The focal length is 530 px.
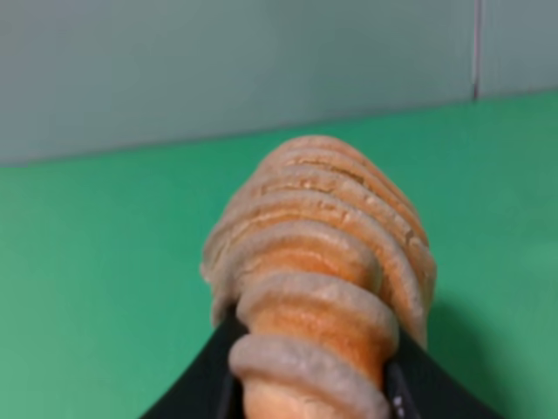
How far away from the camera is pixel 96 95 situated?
38.5cm

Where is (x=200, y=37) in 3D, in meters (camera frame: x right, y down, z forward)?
(-0.052, -0.112, 0.355)

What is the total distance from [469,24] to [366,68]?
0.067 metres

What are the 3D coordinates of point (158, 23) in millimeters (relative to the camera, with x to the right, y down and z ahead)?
(-79, -121, 355)

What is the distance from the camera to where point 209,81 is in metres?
0.370

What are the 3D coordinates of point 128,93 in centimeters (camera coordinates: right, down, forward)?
(-10.6, -8.0, 38.1)

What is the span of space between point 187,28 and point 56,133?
5.35 inches

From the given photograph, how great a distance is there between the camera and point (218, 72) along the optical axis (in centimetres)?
36.5

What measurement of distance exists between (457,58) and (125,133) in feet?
0.788

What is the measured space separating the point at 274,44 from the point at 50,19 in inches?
5.98

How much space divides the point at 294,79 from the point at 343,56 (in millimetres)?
37

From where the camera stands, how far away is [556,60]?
341mm

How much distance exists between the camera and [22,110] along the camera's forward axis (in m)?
0.398

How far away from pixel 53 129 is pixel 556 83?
35.8 cm

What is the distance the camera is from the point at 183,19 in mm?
353

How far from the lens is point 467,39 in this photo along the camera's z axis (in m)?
0.339

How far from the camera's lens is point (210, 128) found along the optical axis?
39.8cm

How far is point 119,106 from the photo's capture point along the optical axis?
387 millimetres
